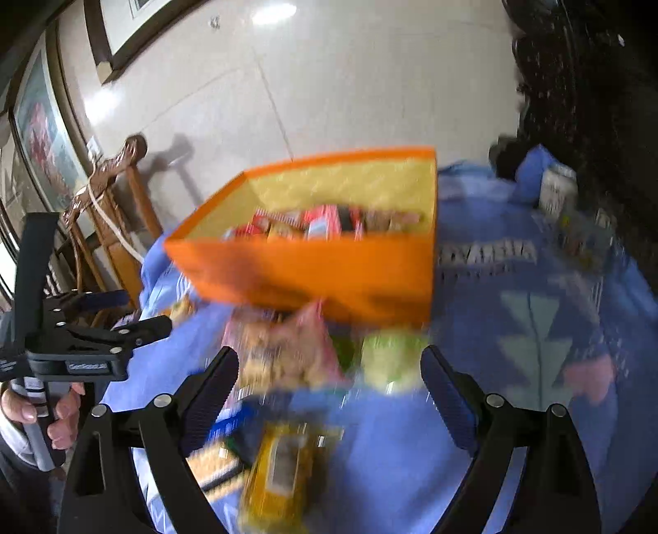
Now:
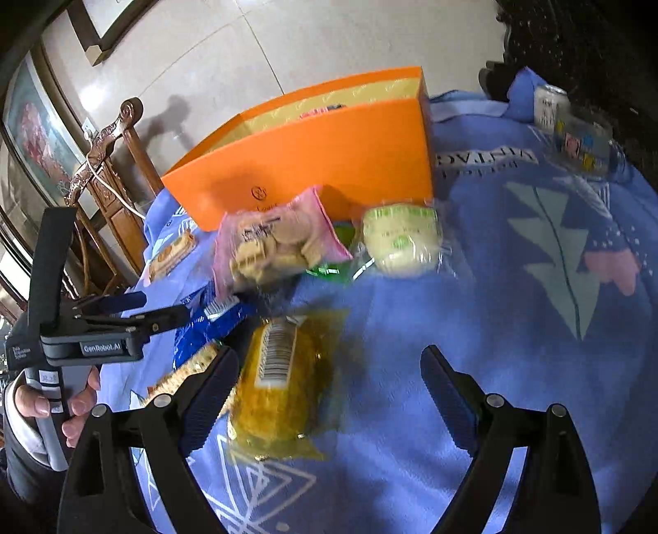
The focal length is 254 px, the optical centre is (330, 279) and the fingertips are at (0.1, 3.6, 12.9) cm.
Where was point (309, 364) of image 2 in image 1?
[308, 470]
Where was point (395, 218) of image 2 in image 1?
[392, 352]
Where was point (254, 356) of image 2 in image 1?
[262, 459]
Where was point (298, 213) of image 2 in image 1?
[302, 339]
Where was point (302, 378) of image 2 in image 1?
[303, 486]
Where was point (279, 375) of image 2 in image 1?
[285, 485]
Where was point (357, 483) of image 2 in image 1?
out of view
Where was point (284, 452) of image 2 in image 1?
[286, 529]
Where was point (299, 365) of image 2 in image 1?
[301, 474]
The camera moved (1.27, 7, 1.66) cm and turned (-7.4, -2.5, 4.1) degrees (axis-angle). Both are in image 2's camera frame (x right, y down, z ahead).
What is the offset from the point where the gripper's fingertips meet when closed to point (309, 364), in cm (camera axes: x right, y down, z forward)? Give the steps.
Same point in image 1: (308, 470)
Lens distortion: too large to triangulate
Depth: about 14.5 cm
Right of the camera: about -1.3 cm
Down from the camera: about 5.1 cm
Offset = (right, down, depth) - fingertips = (-1.3, 5.1, 14.5) - (0.1, 3.6, 12.9) = (-1.4, 1.5, 1.6) cm
Between the fingers? maybe
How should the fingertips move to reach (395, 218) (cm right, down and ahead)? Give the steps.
Same point in image 1: (392, 352)
Lens distortion: small
With the camera's turn undone = (392, 352) rotated by (7.4, 2.5, -4.1) degrees = (406, 313)
Parallax in y = 313 - 218 = 95 px
Pixels from centre = 313 - 279 = 34 px
Depth = (focal length * move down - pixels from centre * move ahead) / parallax = (254 * 7 - 34 * 1.66) / 95 = (1778 - 56.44) / 95 = 1721.56 / 95 = 18.1 cm
Right of the camera: about 4.8 cm
Down from the camera: about -4.5 cm
Offset = (right, down, depth) - fingertips = (4.8, -4.5, 18.1) - (0.1, 3.6, 12.9) = (4.7, -8.1, 5.2) cm
Between the fingers? no
